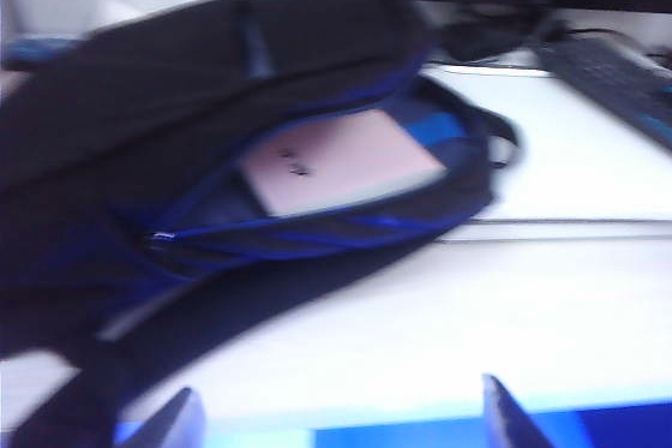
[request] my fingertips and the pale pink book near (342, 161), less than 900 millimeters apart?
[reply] yes
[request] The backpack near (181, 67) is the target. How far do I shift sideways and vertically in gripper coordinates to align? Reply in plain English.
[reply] The sideways and vertical offset from the gripper's axis to the backpack near (181, 67) is 164 millimeters left and 56 millimeters down.
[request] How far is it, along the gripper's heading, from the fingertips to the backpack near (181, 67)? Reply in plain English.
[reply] Moving straight along its axis, the tool tip reaches the level of the backpack near (181, 67) after 358 millimeters.
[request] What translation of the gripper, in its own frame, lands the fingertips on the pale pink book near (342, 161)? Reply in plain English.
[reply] In the end effector's own frame, reaching the pale pink book near (342, 161) takes a move of 40 millimeters left, 140 millimeters down and 359 millimeters forward.
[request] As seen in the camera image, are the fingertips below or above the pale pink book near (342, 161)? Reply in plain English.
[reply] The fingertips appear below the pale pink book near (342, 161) in the camera image.
